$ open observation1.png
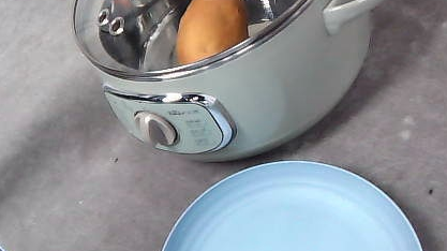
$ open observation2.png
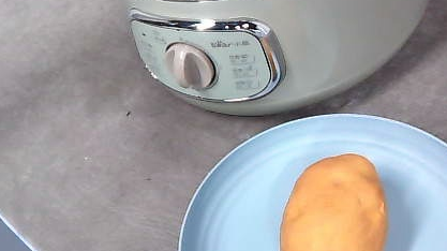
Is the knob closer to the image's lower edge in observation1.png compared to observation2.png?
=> Yes.
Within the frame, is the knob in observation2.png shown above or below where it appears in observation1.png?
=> Above.
